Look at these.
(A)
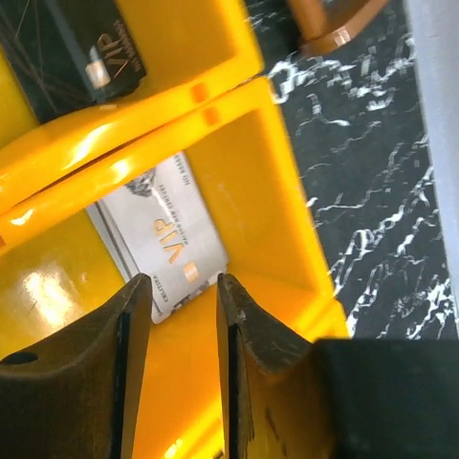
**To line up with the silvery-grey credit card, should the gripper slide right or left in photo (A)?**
left

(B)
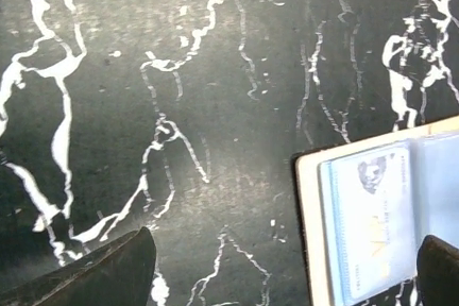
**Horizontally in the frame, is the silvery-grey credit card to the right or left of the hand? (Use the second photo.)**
right

